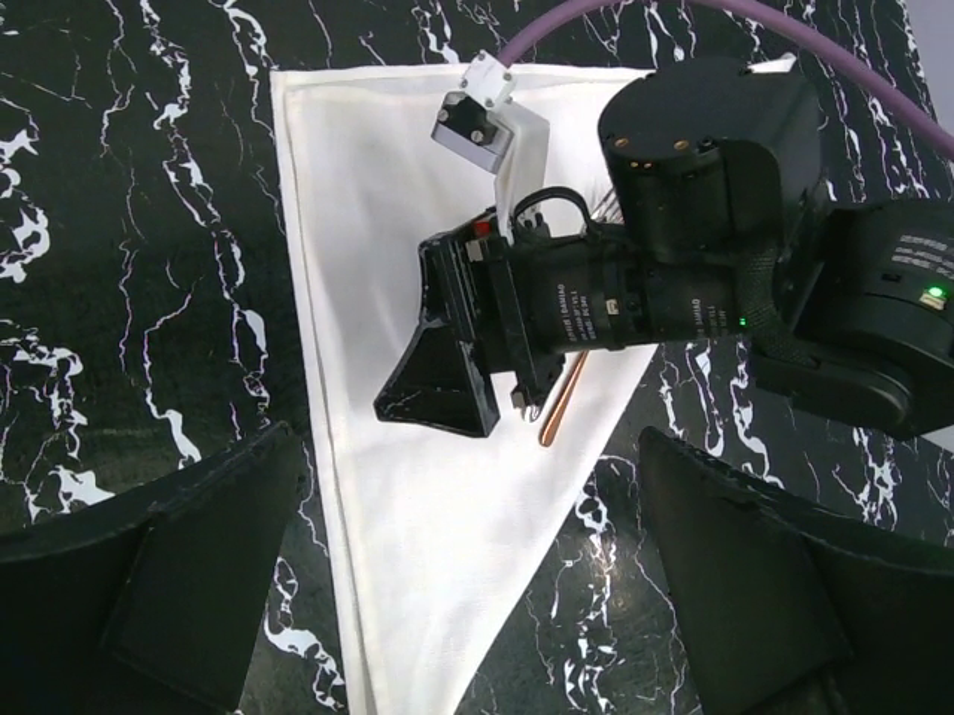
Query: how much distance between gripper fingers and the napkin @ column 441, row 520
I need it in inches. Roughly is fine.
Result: approx. 10 inches
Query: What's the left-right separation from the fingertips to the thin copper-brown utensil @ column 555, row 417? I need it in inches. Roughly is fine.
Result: right by 2 inches
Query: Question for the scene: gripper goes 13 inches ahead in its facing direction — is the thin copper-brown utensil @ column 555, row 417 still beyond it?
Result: no
